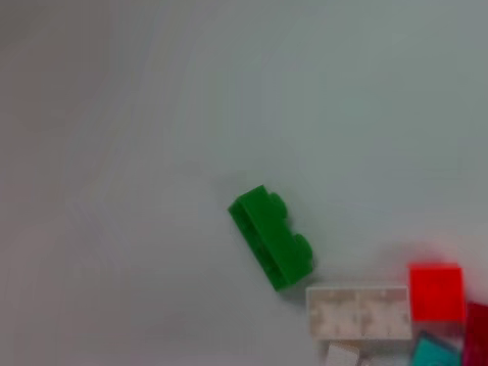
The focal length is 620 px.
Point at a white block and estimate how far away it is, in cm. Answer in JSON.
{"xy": [357, 312], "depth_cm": 19.1}
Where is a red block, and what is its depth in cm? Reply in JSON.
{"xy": [438, 292], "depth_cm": 18.8}
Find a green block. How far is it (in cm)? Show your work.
Pixel: (273, 235)
Opposite edges: (247, 192), (300, 281)
Size in the image = √((300 - 247)² + (281 - 192)²) = 104 px
True size ≈ 3.2 cm
Depth = focal length × true size / size in the image = 620 × 3.2 / 104 = 19.1 cm
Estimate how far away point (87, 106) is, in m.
0.217
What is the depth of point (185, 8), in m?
0.212
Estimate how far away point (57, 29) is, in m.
0.220
